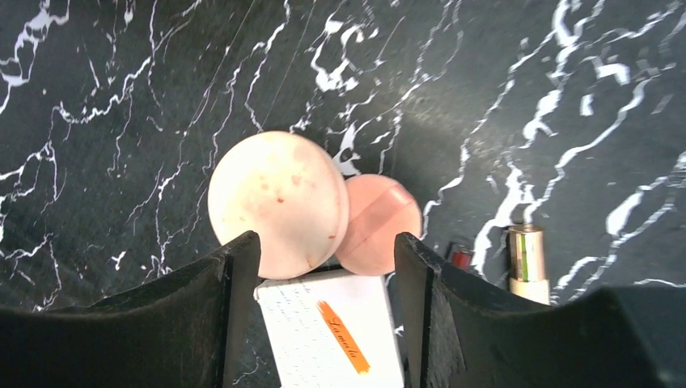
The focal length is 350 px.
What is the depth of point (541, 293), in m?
0.192
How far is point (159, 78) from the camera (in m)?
0.222
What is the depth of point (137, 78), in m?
0.225
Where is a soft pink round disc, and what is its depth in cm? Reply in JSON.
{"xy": [277, 196], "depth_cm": 20.4}
